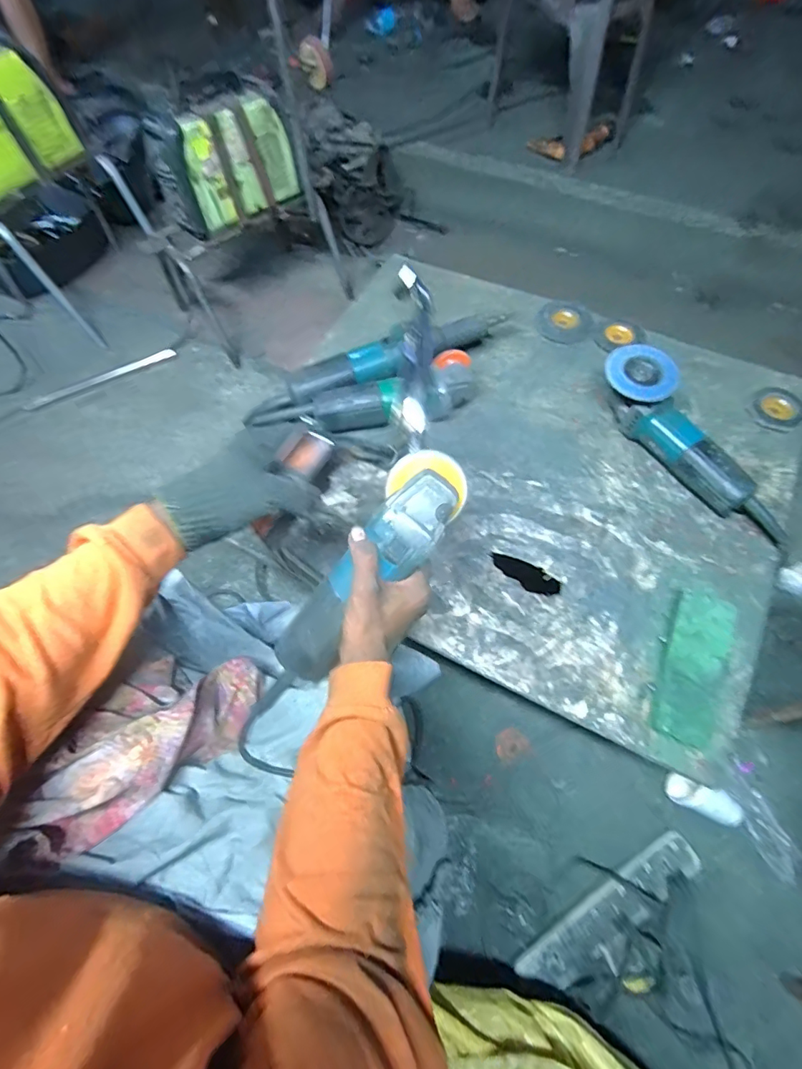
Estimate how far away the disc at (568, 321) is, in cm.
84.2
